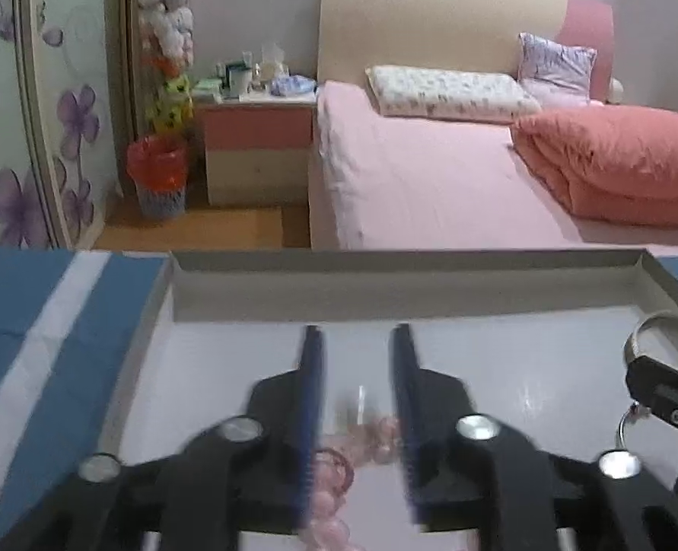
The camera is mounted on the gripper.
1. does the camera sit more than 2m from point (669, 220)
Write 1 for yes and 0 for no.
0
